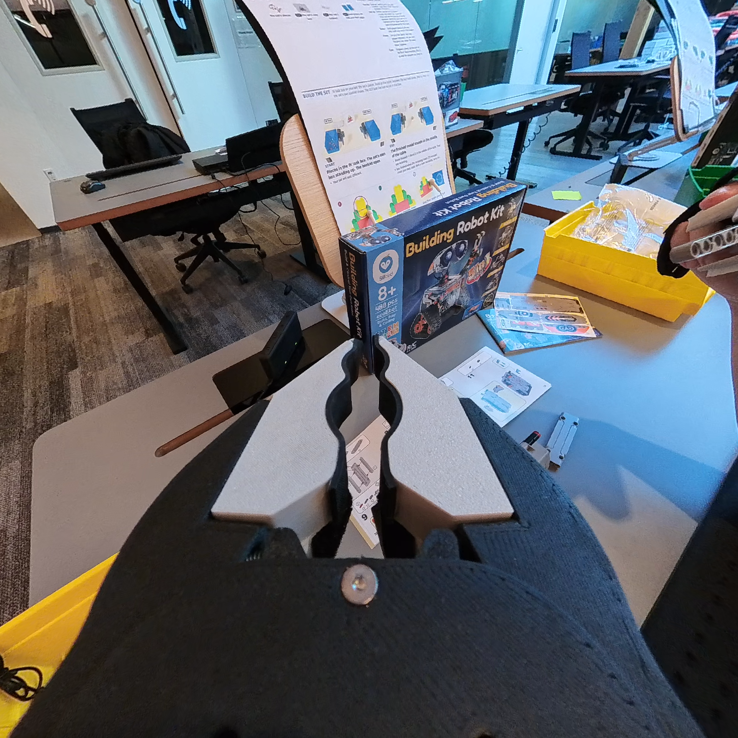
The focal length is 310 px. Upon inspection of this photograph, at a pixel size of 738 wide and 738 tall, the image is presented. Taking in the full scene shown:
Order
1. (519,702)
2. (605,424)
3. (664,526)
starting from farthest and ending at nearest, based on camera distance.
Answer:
(605,424), (664,526), (519,702)

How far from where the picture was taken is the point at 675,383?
0.48 meters

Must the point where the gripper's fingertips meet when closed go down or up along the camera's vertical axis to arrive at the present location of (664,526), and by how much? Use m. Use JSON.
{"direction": "down", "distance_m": 0.189}

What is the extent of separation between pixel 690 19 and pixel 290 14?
55.34 inches

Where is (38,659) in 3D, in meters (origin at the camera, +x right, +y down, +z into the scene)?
(-0.288, 0.253, 0.269)

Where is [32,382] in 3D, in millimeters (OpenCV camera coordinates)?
(-1803, 73, 1661)

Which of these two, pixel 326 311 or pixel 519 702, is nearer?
pixel 519 702

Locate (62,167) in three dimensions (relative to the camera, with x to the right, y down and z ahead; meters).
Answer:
(-3.018, -1.991, 3.053)

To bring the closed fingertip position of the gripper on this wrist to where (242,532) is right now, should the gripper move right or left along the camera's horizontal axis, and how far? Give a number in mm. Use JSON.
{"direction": "left", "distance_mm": 25}

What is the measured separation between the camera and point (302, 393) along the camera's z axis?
9.9 centimetres

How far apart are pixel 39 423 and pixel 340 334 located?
175.3 cm

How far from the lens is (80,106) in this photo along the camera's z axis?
2920 millimetres

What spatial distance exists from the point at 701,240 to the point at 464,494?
16.9cm

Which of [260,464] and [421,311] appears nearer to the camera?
[260,464]

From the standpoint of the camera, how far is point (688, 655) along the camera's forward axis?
259 millimetres

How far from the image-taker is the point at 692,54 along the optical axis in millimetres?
960

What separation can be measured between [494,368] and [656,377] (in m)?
0.24

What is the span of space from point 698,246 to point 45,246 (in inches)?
177.77

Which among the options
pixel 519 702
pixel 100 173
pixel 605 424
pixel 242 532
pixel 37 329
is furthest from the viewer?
pixel 37 329

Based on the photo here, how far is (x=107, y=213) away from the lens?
3.889 ft

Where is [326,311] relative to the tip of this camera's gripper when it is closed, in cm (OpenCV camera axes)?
(-9.1, -11.0, 52.1)

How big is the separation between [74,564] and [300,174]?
551 mm

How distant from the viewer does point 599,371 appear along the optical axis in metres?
0.51

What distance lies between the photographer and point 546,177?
11.026 feet

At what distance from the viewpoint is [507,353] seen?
1.801 feet

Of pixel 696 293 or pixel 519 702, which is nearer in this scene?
pixel 519 702

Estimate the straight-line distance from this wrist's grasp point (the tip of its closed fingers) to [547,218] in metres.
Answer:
1.06
